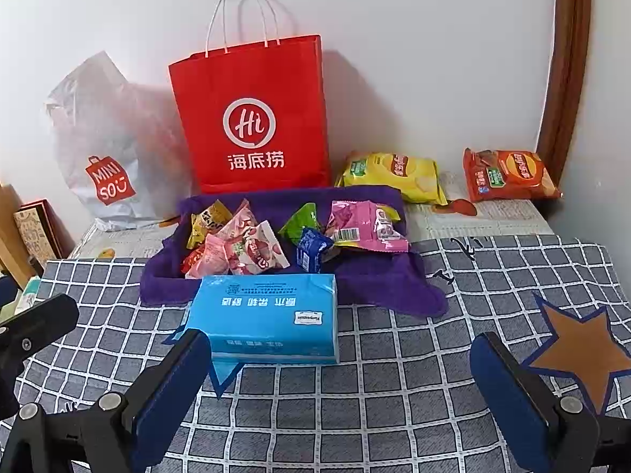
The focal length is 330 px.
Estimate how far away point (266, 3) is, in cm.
43.4
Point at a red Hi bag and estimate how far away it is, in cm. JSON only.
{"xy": [249, 103], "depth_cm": 44.7}
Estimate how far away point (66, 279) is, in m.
0.415
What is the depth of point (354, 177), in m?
0.545
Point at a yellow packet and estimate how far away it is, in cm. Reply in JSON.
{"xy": [413, 176], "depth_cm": 55.3}
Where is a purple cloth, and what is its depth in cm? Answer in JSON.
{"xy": [383, 279], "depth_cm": 36.9}
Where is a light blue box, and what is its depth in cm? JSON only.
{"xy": [282, 318], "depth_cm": 30.9}
